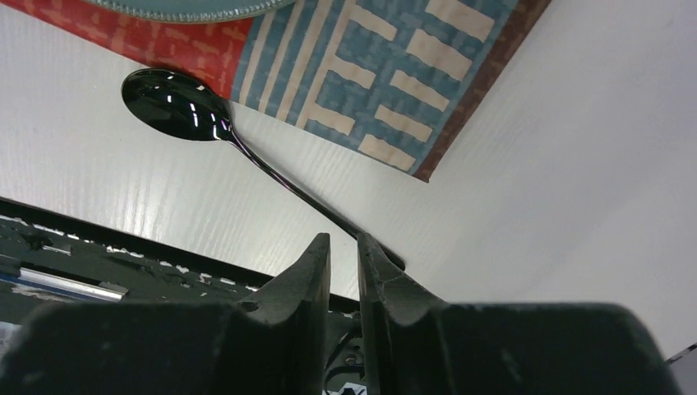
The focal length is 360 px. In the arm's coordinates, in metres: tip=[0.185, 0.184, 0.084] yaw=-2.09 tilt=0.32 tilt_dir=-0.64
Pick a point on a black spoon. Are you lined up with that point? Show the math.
Black spoon: at (168, 99)
Where the gripper would land: (339, 156)
Error right in the image ≈ -0.086 m
Error up in the image ≈ 0.041 m
Image right, in the arm's axes = (cos(yaw), sin(yaw)) = (cos(-2.09), sin(-2.09)) = (-0.496, -0.868)
Image up, in the arm's axes = (-sin(yaw), cos(yaw)) = (0.868, -0.496)
Move = error right × image right + error up × image up = -0.086 × (-0.496, -0.868) + 0.041 × (0.868, -0.496) = (0.078, 0.054) m
New position = tip + move = (0.185, 0.184) + (0.078, 0.054) = (0.263, 0.238) m
Distance to move = √(0.078² + 0.054²) = 0.095 m
Lined up (within 0.02 m)? 0.095 ≥ 0.02, so no
